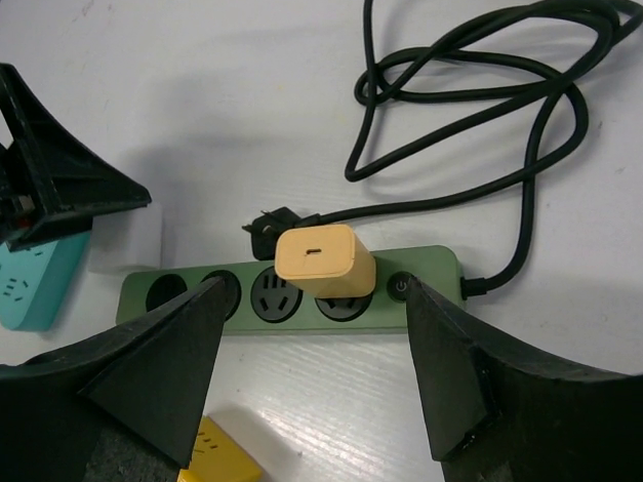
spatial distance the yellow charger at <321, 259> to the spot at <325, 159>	129 millimetres
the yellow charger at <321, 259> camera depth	199 millimetres
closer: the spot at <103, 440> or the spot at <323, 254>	the spot at <103, 440>
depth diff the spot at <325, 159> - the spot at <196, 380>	187 millimetres
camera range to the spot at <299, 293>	247 millimetres
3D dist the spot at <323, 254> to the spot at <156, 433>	119 millimetres
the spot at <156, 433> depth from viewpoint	93 millimetres
